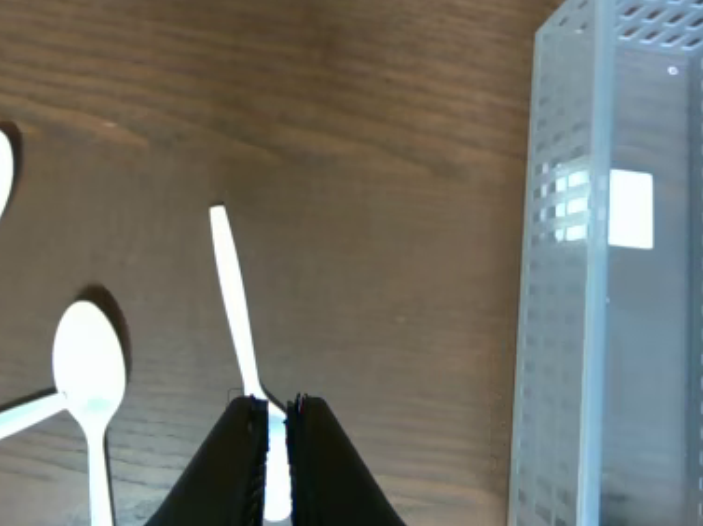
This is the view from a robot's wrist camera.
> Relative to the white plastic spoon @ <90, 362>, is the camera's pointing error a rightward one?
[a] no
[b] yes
b
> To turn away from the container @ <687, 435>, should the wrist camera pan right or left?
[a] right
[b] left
b
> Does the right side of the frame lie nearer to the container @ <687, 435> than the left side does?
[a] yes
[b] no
a
